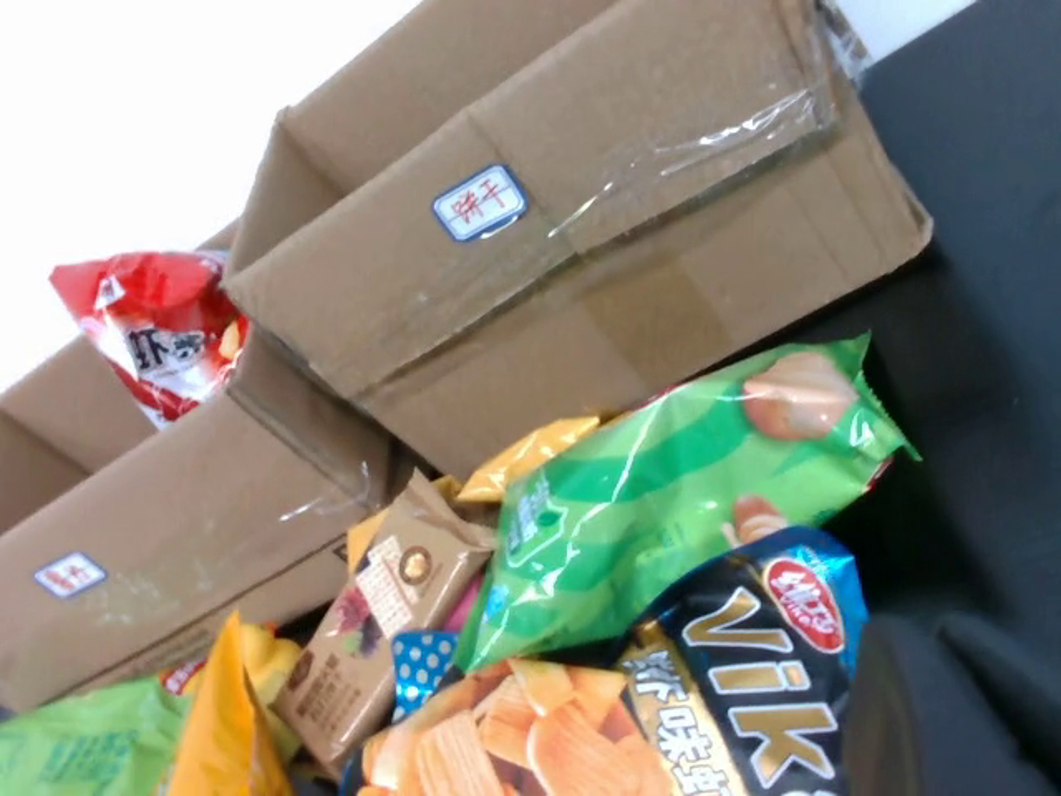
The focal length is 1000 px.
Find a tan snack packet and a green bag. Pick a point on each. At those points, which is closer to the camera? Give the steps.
Tan snack packet: pixel (406, 584), depth ~ 45.9 cm
Green bag: pixel (768, 443), depth ~ 36.2 cm
Compare the depths: 36.2 < 45.9
Closer to the camera: green bag
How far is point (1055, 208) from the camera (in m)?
0.42
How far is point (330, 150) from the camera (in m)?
0.61
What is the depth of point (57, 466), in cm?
69.9
